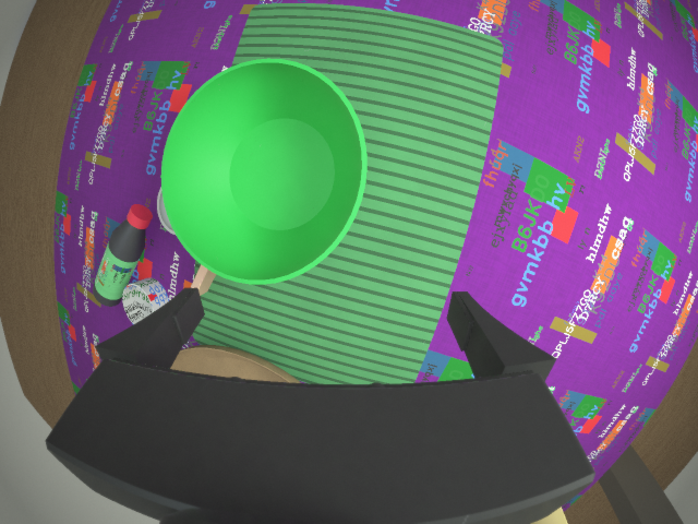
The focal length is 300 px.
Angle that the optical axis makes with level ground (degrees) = 75
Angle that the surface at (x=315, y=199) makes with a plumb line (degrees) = 90
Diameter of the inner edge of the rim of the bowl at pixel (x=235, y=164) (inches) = 6.7
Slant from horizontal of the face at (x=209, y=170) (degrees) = 56
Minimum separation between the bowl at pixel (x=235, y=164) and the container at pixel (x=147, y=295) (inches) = 5.1
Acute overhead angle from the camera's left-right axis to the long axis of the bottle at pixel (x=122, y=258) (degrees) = 47
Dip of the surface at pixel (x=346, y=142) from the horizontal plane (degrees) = 60
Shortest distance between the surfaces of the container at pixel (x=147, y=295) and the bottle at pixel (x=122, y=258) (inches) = 0.3
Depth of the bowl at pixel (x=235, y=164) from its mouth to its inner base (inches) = 2.6
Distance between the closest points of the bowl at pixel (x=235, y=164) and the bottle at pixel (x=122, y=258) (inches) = 3.3
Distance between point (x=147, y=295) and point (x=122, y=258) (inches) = 2.1
